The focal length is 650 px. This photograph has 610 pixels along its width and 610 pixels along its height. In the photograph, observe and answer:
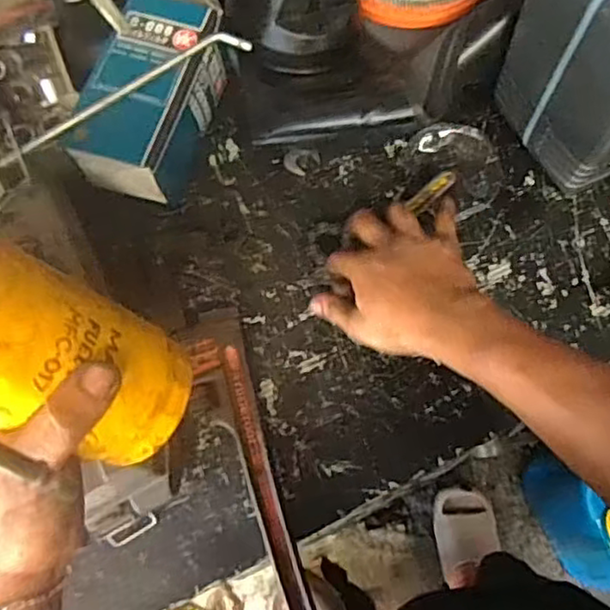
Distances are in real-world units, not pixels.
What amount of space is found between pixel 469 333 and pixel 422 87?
0.239 meters

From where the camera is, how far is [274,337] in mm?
588

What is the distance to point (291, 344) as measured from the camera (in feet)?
1.919

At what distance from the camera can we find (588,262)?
0.587 metres

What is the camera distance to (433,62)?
1.821 feet

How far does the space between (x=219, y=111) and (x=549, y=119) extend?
320 mm

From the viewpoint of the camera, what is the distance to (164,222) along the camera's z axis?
621 millimetres

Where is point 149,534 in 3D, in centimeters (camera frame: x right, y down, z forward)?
(-11.8, 17.9, 54.9)

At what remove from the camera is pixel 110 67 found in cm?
57.8

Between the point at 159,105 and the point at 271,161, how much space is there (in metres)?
0.117

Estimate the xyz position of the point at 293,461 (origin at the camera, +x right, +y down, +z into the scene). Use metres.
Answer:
(-0.006, 0.127, 0.557)

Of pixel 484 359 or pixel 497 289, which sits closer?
pixel 484 359

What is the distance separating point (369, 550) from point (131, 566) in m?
0.898

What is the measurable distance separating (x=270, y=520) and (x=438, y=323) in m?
0.212

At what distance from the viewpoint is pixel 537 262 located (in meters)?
0.589

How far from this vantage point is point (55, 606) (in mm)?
354

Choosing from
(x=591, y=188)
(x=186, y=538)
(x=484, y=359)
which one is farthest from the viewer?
(x=591, y=188)

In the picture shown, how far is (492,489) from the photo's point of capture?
1.405 meters

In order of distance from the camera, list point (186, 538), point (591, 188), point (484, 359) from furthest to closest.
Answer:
point (591, 188) > point (186, 538) > point (484, 359)

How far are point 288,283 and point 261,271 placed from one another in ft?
0.087

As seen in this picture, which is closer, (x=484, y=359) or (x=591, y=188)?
(x=484, y=359)

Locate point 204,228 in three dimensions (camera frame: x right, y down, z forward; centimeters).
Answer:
(-9.0, -7.3, 61.9)
